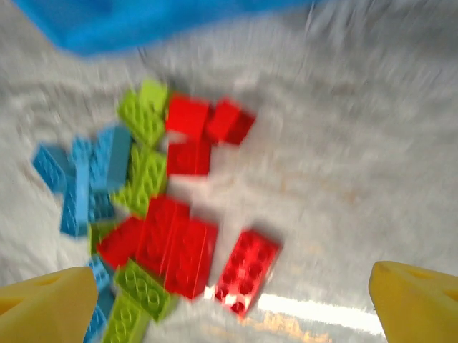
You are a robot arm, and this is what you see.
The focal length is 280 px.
Input: If the light blue lego at 111,151 were picked up and set down at the small red lego at 230,124, which way would it have moved across the image: left or right?
Output: right
Input: Which way along the image's horizontal axis does the lime green brick at 127,321 need to go to meet the small red lego at 230,124? Reply with left or right.
Output: right
Input: Avoiding the small red lego at 230,124: gripper up or down in frame?
Output: down
Input: Gripper should avoid the lime green brick at 127,321. Up or down in the image?
Output: up
Input: Picture-wise, does getting the lime green brick at 127,321 to the light blue lego at 111,151 require moving it down or up?
Output: up
